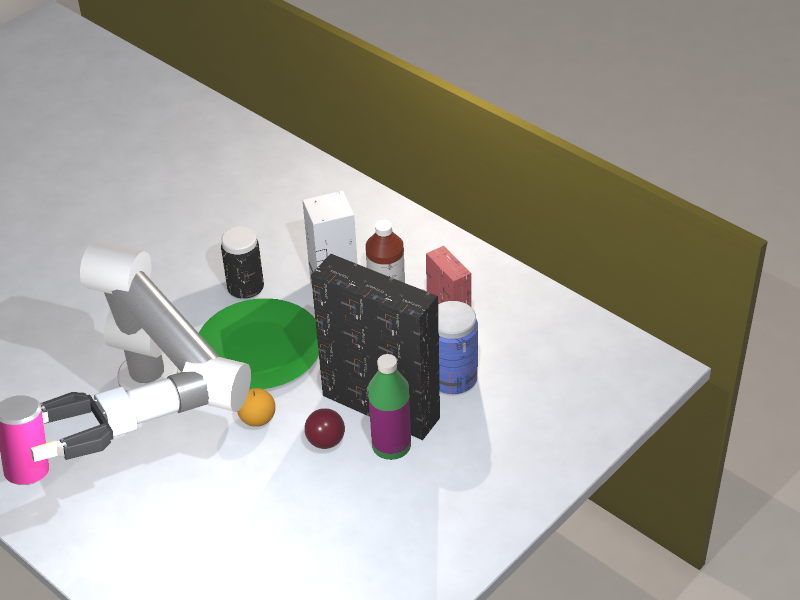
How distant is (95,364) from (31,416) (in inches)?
18.76

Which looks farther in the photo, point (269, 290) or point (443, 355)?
point (269, 290)

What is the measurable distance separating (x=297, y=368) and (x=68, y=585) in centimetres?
54.4

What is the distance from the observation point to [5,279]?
2718mm

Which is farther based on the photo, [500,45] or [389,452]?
[500,45]

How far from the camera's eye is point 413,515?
7.520ft

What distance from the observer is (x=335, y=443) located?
236.8 cm

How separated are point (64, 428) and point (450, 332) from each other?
671 millimetres

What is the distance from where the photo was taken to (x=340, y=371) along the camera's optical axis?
240.7 cm

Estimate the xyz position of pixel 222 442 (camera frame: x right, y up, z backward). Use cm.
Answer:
(-29.5, -23.7, -241.3)

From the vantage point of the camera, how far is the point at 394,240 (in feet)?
8.443

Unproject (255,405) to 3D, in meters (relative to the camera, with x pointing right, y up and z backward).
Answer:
(-0.238, -0.174, -2.396)

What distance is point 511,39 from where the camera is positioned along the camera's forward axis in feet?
14.500

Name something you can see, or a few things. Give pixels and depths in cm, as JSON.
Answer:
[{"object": "plate", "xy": [265, 339], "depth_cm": 257.8}, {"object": "can", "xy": [21, 440], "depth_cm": 208.5}]

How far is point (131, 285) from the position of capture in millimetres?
2261

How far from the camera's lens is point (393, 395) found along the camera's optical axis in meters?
2.277

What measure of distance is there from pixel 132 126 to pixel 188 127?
119mm

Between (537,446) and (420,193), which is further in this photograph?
(420,193)
